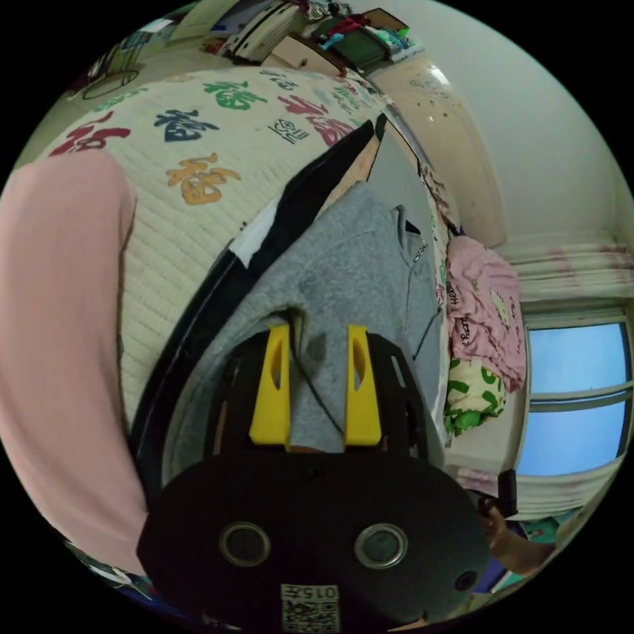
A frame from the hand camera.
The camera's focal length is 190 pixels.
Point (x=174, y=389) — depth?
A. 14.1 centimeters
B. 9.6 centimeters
A.
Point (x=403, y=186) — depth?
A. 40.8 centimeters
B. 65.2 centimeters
B.
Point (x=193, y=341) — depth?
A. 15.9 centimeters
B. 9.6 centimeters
A.
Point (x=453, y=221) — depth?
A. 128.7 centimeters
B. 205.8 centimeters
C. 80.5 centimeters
A.
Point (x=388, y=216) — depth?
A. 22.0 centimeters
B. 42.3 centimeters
B.
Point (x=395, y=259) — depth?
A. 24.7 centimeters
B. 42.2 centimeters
B.
